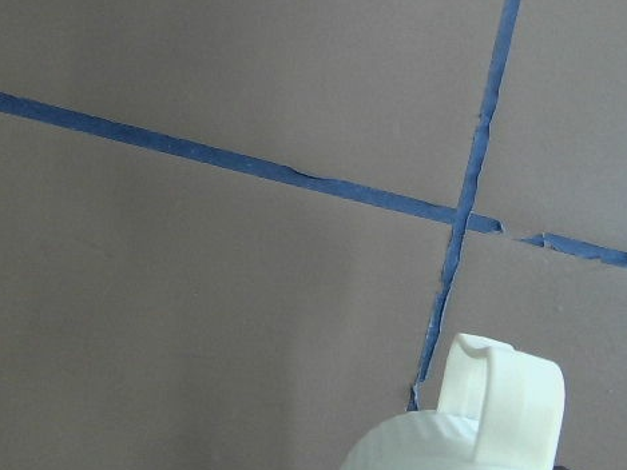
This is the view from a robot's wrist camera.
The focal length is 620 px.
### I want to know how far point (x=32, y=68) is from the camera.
32.5 cm.

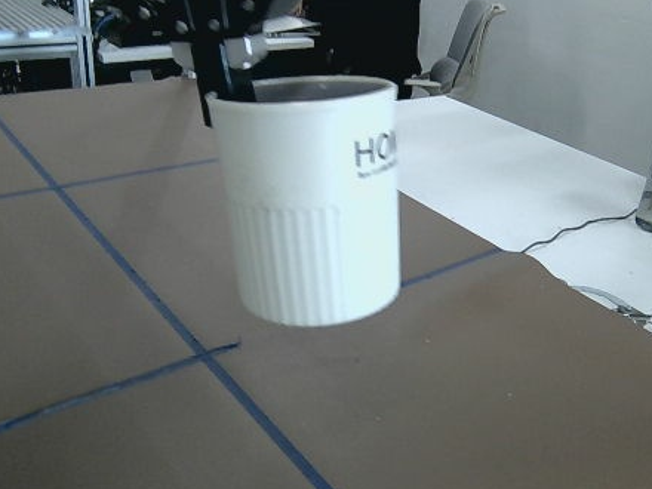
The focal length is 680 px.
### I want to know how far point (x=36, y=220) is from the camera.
81.8 cm.

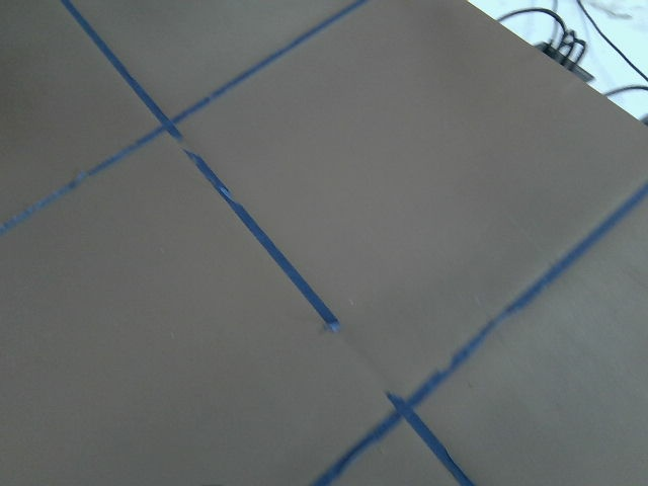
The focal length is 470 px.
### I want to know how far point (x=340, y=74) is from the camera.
56.3 cm.

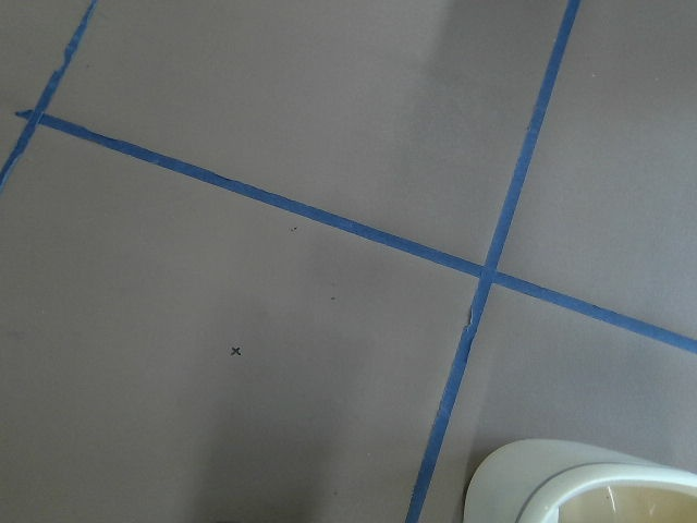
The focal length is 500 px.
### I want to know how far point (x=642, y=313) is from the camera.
40.0 cm.

